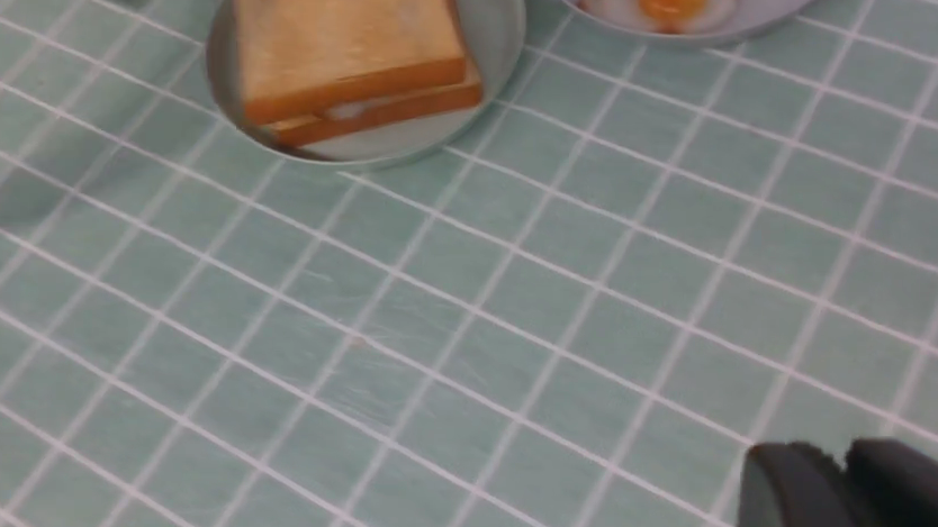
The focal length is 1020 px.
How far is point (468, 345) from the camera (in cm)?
50.2
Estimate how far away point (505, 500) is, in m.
0.462
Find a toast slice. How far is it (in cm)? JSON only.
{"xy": [350, 35], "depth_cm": 53.9}
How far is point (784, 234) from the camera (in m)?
0.507
